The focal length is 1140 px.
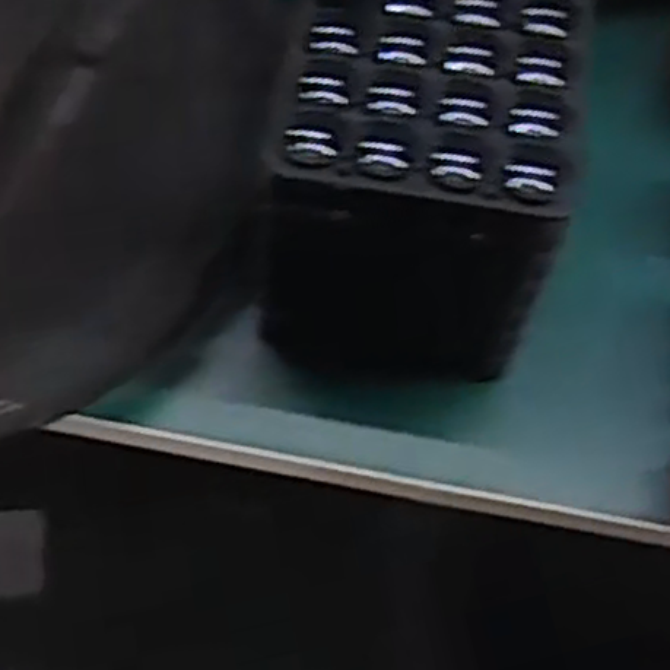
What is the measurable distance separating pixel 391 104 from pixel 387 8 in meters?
0.040

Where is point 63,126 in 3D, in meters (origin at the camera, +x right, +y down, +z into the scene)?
(-0.112, -0.086, 0.462)

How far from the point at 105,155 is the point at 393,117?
14.0cm

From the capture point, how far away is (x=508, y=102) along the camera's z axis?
38.0 centimetres

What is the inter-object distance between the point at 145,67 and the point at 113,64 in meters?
0.014

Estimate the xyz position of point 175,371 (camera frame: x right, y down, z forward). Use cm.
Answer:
(-6.3, 1.4, 44.5)

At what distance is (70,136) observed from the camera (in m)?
0.459

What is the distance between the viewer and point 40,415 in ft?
1.381

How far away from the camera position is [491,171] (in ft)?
1.208

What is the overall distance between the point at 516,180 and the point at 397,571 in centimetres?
70.6

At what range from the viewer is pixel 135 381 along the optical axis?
1.450 ft

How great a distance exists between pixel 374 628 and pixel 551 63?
747mm

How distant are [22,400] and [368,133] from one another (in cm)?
16.3

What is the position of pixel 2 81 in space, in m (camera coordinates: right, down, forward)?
(-0.141, -0.108, 0.473)

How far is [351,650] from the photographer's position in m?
1.060

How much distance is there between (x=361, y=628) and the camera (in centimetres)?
105.6

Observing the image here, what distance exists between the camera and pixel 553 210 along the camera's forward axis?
358 millimetres

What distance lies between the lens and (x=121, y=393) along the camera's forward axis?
0.440 meters
